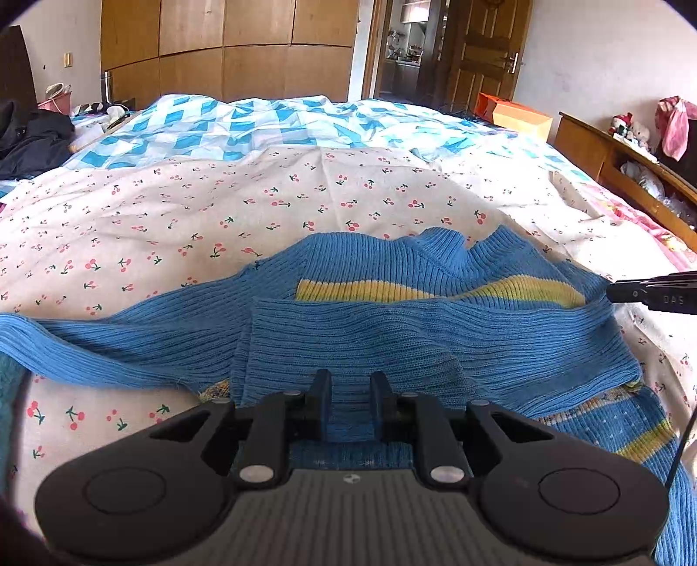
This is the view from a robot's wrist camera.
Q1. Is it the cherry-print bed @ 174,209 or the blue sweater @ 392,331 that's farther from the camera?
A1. The cherry-print bed lies farther out.

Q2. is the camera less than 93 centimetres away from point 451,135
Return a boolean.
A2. True

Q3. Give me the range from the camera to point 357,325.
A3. Its depth is about 19.9 centimetres.

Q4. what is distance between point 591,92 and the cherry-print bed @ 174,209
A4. I get 230.6 centimetres.

